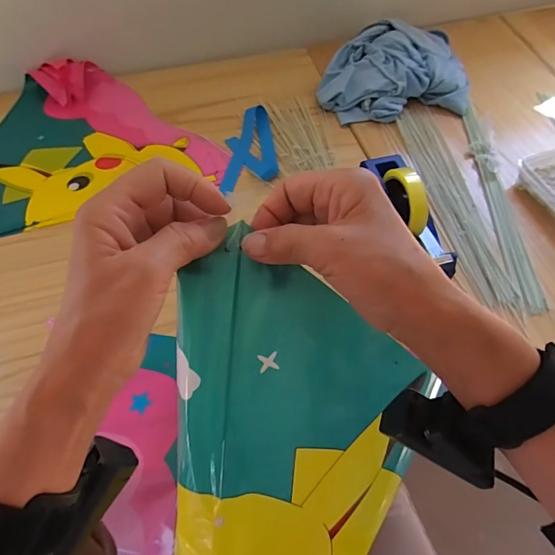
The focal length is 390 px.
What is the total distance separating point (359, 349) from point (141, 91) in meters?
0.724

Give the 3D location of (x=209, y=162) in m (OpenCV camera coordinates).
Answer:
(-0.122, -0.205, 0.699)

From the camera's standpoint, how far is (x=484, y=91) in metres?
0.824

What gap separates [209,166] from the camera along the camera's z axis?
69.3 cm

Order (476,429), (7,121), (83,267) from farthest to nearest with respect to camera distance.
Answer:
1. (7,121)
2. (476,429)
3. (83,267)

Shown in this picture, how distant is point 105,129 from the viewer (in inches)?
29.32

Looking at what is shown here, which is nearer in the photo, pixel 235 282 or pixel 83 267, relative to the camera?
pixel 83 267

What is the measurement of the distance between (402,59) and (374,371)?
0.680 m

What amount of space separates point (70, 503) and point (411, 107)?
32.66 inches

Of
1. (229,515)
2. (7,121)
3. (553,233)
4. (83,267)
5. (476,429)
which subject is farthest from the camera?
(7,121)

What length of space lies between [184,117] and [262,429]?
65.7cm

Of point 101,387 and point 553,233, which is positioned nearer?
point 101,387

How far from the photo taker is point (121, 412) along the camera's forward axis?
48.3cm

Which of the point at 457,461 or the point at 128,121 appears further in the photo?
the point at 128,121

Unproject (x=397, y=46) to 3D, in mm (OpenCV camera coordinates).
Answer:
(235, -451, 768)

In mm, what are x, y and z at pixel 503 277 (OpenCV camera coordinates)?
(335, 0, 581)

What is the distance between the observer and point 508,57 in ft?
2.851

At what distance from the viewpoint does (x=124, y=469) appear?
0.848 ft

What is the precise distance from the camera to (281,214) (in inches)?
9.75

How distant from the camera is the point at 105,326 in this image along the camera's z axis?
19.3 cm

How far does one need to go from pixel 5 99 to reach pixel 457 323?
36.04 inches

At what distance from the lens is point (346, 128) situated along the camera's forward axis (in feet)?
2.499

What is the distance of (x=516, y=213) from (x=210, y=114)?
57.7 centimetres
